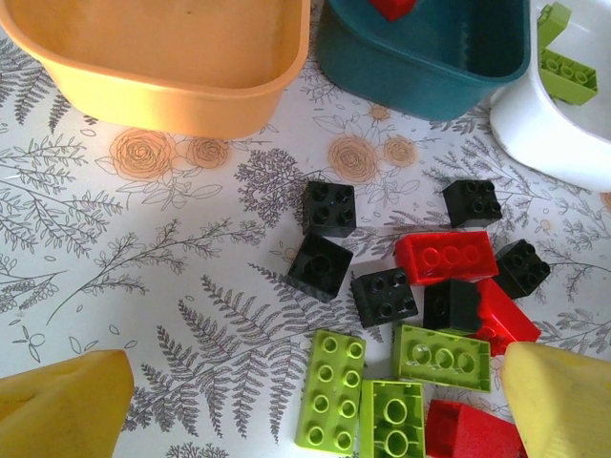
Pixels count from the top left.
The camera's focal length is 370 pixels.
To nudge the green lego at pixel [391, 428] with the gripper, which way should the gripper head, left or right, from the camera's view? Right.
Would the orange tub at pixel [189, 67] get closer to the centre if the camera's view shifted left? Yes.
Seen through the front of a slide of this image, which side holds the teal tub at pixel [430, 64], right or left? Right.
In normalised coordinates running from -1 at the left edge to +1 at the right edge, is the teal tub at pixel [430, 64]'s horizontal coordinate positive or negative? Positive.
